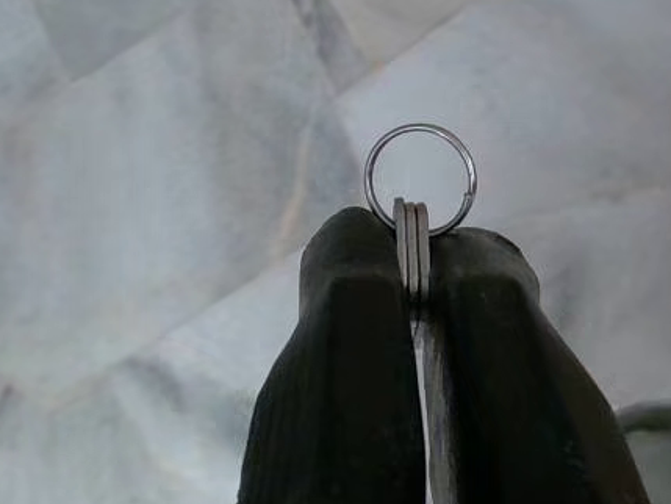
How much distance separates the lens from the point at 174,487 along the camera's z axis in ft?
2.402

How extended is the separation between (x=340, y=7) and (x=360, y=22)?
0.032 meters

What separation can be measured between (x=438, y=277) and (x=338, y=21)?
701 millimetres

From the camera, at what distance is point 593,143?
658 millimetres

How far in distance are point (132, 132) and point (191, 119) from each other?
3.11 inches

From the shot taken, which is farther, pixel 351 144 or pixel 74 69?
pixel 74 69

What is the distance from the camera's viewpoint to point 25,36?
0.829 m

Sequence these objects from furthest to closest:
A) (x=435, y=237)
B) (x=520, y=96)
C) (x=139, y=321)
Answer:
(x=139, y=321)
(x=520, y=96)
(x=435, y=237)

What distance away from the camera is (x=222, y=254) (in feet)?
2.412

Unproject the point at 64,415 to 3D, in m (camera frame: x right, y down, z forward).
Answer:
(-0.315, 0.190, 0.769)

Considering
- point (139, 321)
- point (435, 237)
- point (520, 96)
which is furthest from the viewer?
point (139, 321)

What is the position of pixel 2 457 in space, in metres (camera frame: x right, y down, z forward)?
(-0.395, 0.243, 0.787)

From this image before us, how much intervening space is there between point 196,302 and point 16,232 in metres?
0.259

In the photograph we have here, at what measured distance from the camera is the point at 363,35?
71.6 centimetres

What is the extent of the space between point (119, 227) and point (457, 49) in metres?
0.444

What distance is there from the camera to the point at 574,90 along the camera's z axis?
2.183 feet

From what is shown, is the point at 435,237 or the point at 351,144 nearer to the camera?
the point at 435,237

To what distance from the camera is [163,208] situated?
2.482 feet

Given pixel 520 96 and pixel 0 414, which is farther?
pixel 0 414

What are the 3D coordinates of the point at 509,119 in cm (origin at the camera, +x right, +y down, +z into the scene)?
(18.8, -14.2, 67.7)

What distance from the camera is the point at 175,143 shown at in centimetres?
76.0

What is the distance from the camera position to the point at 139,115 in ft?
2.547

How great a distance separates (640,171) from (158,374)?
572mm
